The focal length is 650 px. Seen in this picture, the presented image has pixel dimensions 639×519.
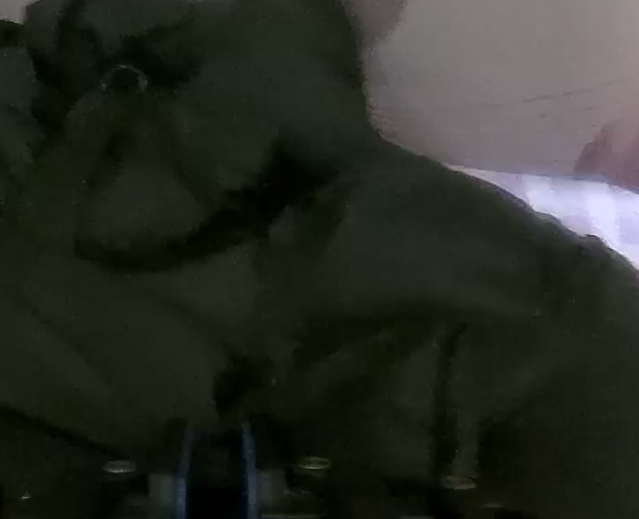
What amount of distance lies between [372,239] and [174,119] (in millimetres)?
81

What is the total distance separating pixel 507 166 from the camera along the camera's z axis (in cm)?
29.4

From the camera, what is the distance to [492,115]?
27.8 centimetres

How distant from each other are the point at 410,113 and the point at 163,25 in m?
0.12

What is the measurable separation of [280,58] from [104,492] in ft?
0.55

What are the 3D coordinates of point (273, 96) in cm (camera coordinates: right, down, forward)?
(-1.4, -5.3, 21.0)

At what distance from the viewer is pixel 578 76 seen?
257mm

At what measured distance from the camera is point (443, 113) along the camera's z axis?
28.5 centimetres

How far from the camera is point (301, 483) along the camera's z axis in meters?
0.10

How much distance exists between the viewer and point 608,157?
279mm

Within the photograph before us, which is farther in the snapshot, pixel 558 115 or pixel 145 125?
pixel 558 115

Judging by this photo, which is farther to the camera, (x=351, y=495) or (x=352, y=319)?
(x=352, y=319)

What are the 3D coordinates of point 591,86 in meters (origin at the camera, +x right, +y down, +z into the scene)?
(0.120, -0.074, 0.259)

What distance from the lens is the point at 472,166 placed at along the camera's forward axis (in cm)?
30.0

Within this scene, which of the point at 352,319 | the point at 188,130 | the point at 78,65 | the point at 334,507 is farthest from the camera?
the point at 78,65

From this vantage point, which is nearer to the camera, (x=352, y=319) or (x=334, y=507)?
(x=334, y=507)

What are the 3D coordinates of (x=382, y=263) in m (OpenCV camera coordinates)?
(0.018, 0.001, 0.182)

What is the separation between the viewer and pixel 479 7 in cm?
24.5

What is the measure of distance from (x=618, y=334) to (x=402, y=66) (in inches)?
6.10

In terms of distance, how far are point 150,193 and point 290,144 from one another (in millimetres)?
47

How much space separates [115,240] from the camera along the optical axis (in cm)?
19.0

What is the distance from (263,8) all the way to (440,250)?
0.371 feet

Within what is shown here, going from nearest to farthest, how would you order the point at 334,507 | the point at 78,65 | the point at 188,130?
the point at 334,507 → the point at 188,130 → the point at 78,65
